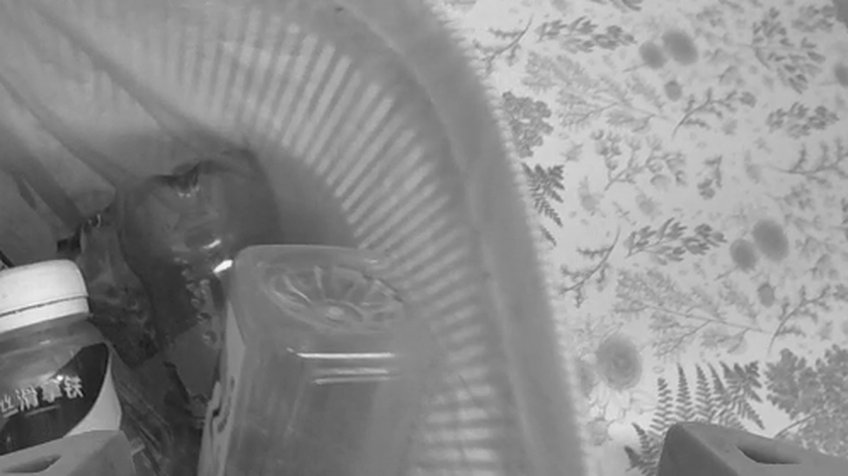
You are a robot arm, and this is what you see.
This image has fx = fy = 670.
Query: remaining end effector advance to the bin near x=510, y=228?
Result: 82 mm
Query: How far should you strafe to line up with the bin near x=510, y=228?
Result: 29 mm right
